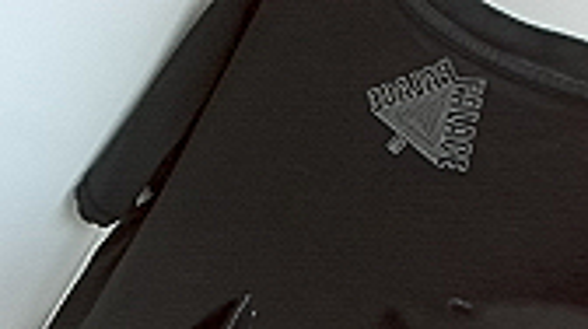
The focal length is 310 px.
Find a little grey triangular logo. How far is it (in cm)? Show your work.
Position in the image: (428, 113)
Endpoints: (367, 96), (477, 119)
Span in the image = √((477 − 367)² + (119 − 96)²) = 112 px
Physical span ≈ 6.7 cm
Depth = focal length × physical span / span in the image = 310 × 6.7 / 112 = 18.5 cm
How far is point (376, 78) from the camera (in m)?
0.213
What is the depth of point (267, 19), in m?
0.262
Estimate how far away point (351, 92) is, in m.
0.221
